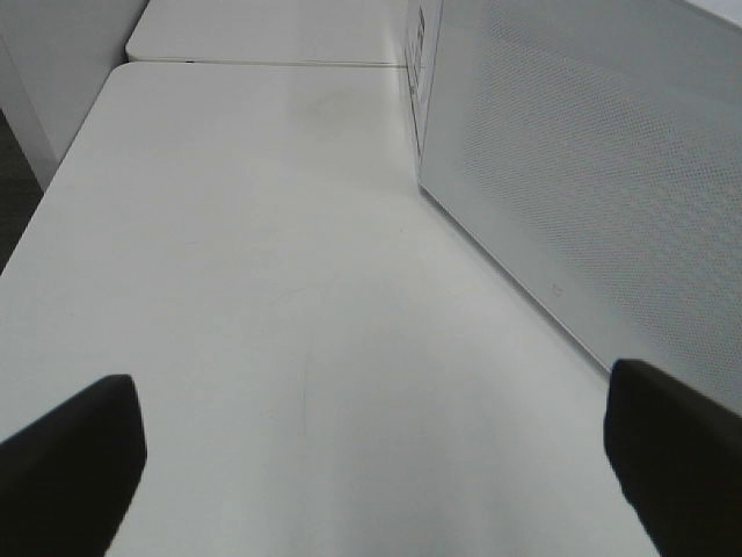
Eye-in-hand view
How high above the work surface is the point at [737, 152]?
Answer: About 20.0 centimetres
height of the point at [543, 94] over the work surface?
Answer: About 16.5 centimetres
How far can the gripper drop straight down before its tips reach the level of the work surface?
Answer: About 25.3 centimetres
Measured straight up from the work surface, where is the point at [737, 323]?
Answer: About 12.1 centimetres
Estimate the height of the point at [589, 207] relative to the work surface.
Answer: About 11.6 centimetres
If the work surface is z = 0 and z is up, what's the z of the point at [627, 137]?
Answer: About 17.2 centimetres
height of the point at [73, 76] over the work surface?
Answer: About 4.1 centimetres
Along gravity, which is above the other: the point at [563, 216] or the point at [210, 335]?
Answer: The point at [563, 216]
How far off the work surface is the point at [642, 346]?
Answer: About 5.5 centimetres
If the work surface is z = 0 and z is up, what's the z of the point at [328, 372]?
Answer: About 0.0 centimetres
